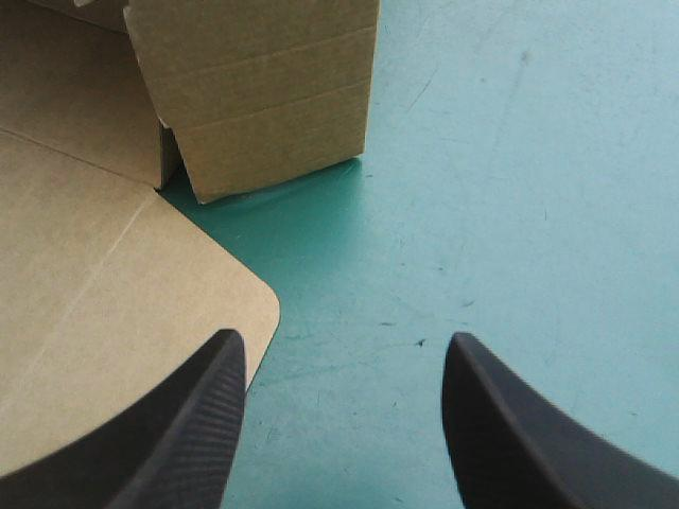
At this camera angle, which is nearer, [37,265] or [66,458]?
[66,458]

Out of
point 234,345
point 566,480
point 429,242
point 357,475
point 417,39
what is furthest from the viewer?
point 417,39

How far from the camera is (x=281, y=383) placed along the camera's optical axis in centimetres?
25.0

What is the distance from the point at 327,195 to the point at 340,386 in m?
0.107

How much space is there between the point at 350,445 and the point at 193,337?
0.295 ft

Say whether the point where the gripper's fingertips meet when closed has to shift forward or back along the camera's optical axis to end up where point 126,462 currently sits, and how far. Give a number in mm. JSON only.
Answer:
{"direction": "back", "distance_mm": 54}

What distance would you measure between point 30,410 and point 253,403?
9.9 centimetres

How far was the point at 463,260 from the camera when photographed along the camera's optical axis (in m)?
0.284

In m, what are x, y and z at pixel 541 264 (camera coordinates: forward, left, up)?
(0.284, -0.110, -0.019)

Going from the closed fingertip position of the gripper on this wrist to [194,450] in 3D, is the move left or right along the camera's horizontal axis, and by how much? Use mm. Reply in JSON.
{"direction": "left", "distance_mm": 25}

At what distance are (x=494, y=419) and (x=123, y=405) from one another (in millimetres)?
202

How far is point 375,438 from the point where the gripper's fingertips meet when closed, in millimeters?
135

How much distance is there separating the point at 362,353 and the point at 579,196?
15.8cm

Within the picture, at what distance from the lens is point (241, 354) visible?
0.115 meters

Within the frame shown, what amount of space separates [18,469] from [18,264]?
0.099 meters

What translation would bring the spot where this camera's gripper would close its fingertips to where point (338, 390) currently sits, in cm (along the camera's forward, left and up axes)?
(12.7, 0.1, -4.4)

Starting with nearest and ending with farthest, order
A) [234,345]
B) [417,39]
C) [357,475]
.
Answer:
[234,345] < [357,475] < [417,39]

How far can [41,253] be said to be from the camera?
0.895 ft

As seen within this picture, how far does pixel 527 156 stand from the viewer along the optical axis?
0.317 m

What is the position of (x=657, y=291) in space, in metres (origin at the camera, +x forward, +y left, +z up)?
(0.279, -0.168, -0.032)

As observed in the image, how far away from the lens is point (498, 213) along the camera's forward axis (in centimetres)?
29.8

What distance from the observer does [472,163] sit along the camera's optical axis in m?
0.314

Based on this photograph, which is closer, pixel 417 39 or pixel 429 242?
pixel 429 242

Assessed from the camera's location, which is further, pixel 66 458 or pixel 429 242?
pixel 429 242

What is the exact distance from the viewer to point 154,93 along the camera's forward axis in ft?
0.725

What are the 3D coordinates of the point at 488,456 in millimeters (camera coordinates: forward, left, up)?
(91, -26, -39)

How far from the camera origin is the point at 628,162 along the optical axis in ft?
1.042
